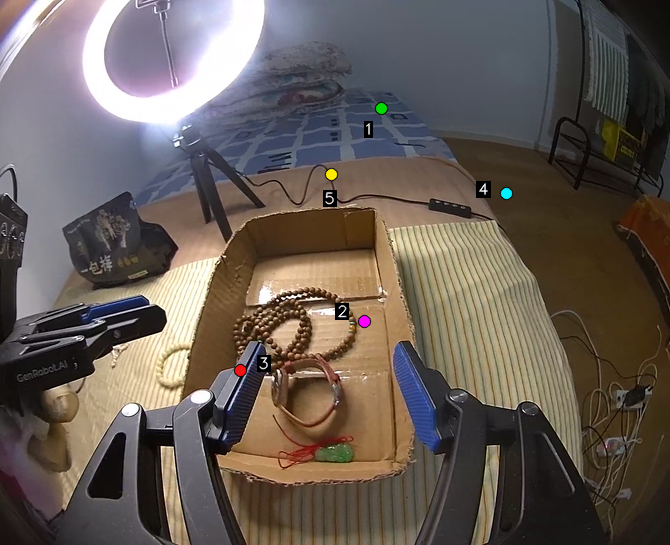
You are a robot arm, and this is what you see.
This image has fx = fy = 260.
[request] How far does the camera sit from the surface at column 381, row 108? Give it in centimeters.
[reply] 87.4
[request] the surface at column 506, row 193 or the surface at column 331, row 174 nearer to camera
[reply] surface at column 331, row 174
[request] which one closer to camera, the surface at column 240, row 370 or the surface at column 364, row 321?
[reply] surface at column 240, row 370
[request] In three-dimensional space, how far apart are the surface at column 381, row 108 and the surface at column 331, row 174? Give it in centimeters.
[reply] 66.8
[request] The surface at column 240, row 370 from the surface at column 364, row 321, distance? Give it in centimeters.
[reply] 18.0
